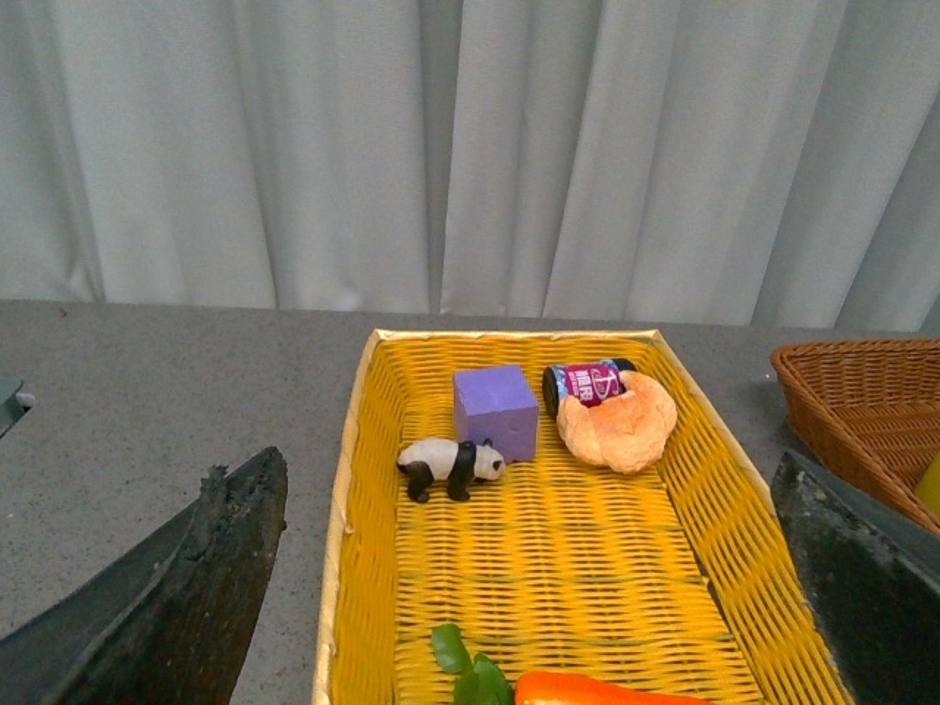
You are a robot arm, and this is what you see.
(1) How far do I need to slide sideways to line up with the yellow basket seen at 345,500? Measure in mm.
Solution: Roughly 87 mm to the left for the yellow basket seen at 345,500.
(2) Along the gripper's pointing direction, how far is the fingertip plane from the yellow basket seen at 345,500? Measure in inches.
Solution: 7.7 in.
